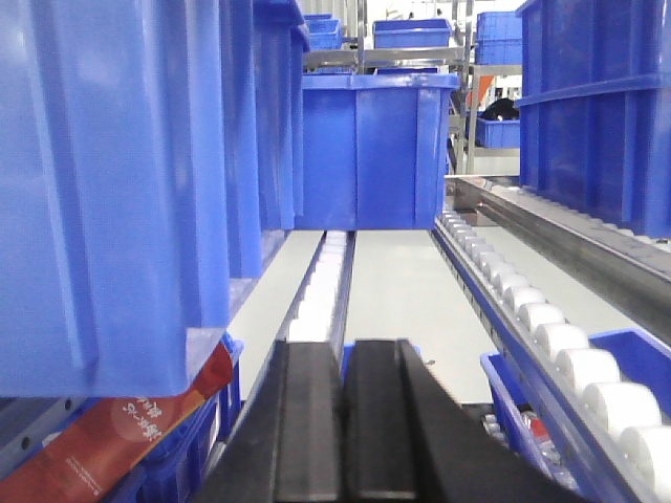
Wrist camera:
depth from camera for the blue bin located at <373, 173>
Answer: roughly 0.584m
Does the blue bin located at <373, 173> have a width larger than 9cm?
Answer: yes
